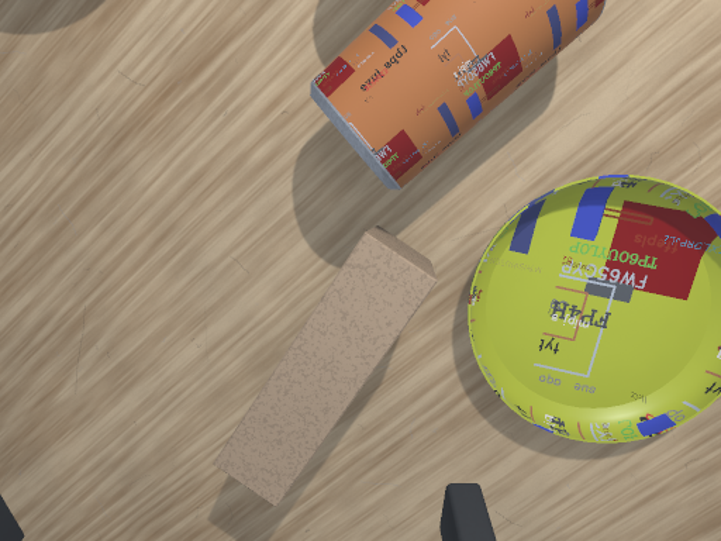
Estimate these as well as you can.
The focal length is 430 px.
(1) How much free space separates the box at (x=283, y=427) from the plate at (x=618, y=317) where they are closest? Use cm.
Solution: 2.3 centimetres.
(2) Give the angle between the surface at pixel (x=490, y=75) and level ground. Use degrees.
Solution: 44°.
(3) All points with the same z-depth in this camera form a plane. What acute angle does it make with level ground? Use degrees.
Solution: 10°.
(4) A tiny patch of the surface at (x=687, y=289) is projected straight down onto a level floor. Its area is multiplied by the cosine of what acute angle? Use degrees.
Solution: 0°.
